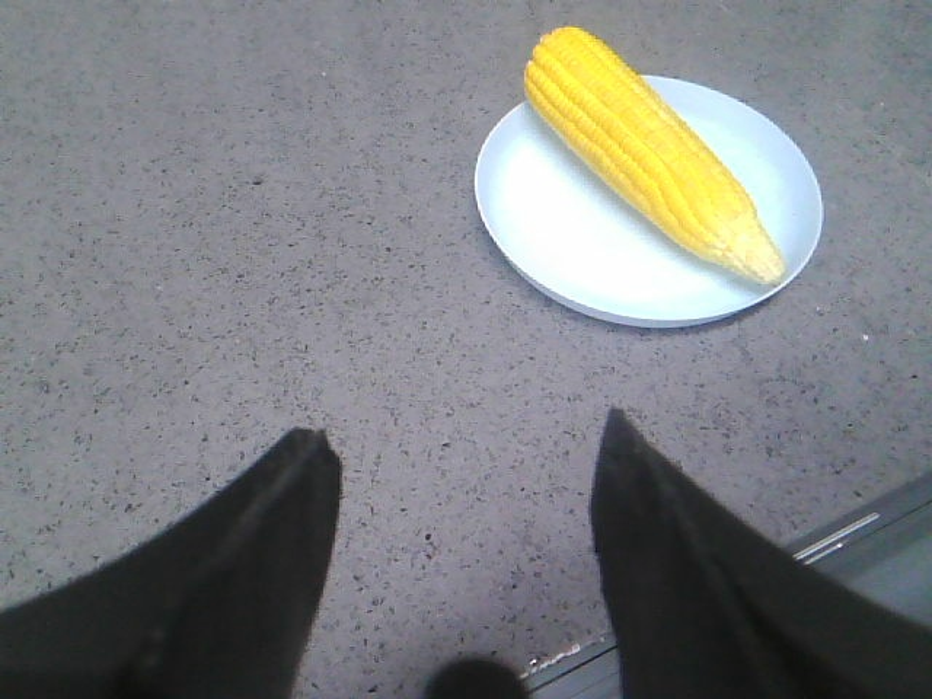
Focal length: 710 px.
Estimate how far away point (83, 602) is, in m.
0.070
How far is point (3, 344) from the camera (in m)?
0.352
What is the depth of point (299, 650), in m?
0.105
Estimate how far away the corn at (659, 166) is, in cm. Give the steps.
Actual size ≈ 17.9 cm
Endpoints: (538, 45), (775, 282)
Apparent size = sqrt((775 - 538)^2 + (282 - 45)^2) = 335 px
Depth = focal length * actual size / apparent size = 710 * 17.9 / 335 = 37.9 cm
